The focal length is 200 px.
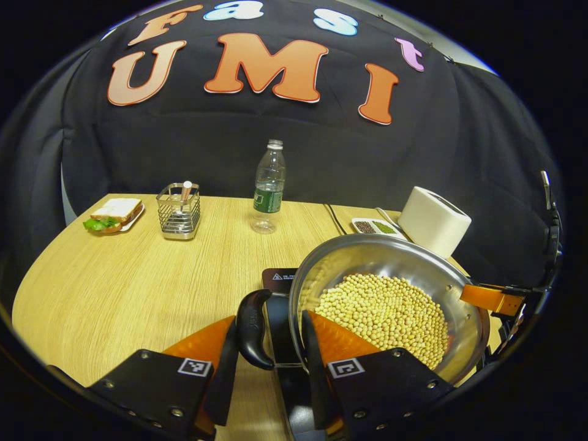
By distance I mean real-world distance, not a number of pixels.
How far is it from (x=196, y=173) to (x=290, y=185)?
334 millimetres

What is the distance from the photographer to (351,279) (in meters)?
0.264

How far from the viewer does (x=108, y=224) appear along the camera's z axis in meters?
0.289

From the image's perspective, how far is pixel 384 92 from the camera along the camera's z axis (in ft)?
1.558

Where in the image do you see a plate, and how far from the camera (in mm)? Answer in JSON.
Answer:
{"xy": [129, 225], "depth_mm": 341}

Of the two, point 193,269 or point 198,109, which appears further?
point 198,109

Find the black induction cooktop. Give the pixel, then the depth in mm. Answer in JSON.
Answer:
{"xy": [278, 278], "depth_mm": 259}

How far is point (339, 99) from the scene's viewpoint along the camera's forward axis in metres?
0.501

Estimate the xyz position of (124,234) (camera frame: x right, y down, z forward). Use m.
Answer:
(-0.387, 0.036, 0.325)

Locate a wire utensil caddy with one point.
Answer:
(179,211)

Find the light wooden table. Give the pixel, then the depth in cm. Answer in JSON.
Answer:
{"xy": [122, 288], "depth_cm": 21.2}

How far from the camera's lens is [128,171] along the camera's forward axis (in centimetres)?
52.8

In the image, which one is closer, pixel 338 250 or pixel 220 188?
pixel 338 250

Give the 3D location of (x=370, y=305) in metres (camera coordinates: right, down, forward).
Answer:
(0.107, 0.127, 0.227)

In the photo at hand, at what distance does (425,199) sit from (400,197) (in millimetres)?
243

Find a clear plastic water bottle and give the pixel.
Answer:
(269, 186)

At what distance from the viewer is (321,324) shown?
126 mm

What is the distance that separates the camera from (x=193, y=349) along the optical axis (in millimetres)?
78

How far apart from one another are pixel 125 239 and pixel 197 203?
201 millimetres

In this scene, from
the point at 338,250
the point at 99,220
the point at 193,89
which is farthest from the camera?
the point at 193,89

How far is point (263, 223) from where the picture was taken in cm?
43.8

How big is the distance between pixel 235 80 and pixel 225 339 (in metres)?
0.683
